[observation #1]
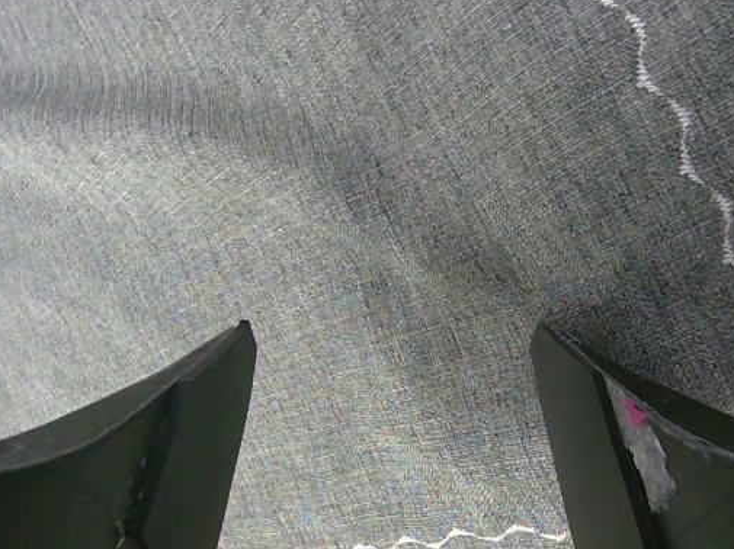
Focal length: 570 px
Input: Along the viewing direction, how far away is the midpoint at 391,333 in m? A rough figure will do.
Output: 0.18 m, roughly.
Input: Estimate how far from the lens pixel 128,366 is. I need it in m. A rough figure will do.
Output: Around 0.26 m.
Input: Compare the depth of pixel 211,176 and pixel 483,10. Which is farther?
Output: Pixel 211,176 is farther.
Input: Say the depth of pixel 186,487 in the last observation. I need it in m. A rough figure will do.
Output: Pixel 186,487 in the last observation sits about 0.10 m away.
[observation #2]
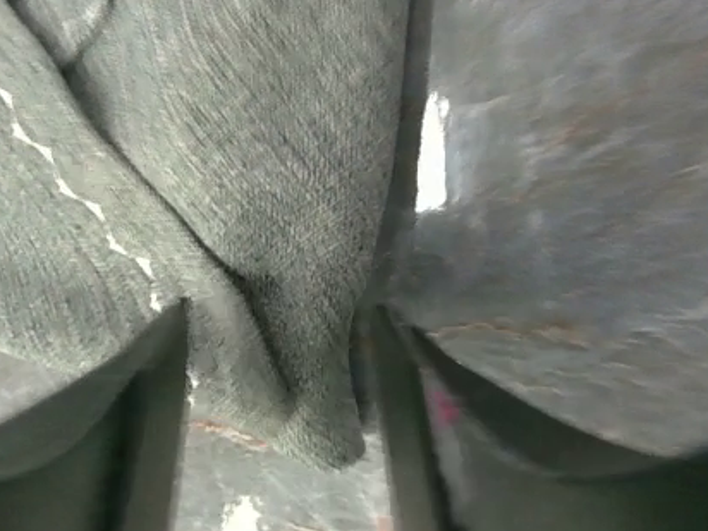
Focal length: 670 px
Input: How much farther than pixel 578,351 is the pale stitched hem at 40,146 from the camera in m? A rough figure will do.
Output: My estimate is 0.04 m.
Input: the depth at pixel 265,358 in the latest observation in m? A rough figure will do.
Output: Maybe 0.16 m.
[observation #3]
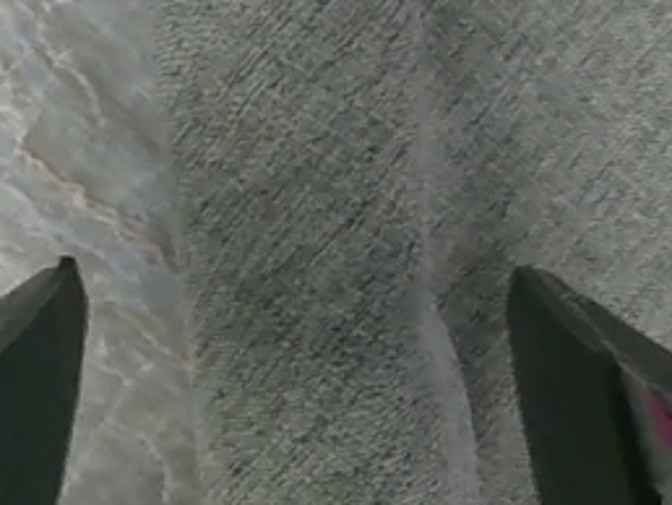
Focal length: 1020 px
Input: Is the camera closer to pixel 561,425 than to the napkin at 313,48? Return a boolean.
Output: true
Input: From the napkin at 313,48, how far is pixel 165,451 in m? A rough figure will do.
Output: Best guess: 0.09 m.
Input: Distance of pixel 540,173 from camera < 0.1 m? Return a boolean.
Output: false
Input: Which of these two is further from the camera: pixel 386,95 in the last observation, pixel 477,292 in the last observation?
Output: Looks like pixel 477,292 in the last observation.
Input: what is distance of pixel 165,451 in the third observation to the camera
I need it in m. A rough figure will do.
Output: 0.20 m.
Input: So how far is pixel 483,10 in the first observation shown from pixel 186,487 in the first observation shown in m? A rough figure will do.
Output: My estimate is 0.13 m.
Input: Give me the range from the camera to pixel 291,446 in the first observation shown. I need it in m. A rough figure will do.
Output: Depth: 0.22 m.
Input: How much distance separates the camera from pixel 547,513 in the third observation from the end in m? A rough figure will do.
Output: Roughly 0.16 m from the viewpoint.
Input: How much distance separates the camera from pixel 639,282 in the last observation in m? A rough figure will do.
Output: Pixel 639,282 in the last observation sits about 0.21 m away.
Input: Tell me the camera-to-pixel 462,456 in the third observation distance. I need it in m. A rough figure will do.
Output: Close to 0.18 m.
